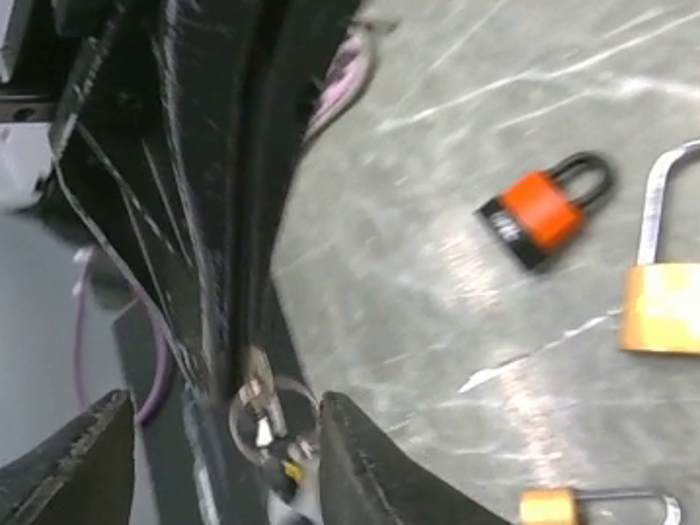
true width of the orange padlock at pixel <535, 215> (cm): 4.1
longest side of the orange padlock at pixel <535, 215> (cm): 7.2
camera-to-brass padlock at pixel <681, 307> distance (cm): 37.3
